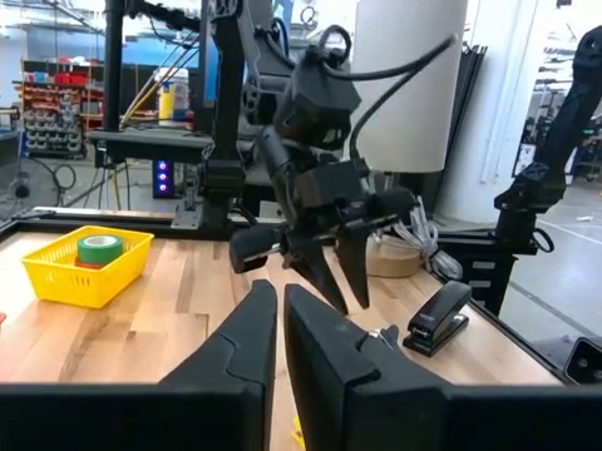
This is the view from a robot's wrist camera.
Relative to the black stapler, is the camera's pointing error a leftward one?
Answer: yes
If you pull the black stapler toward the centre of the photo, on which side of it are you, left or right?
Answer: left
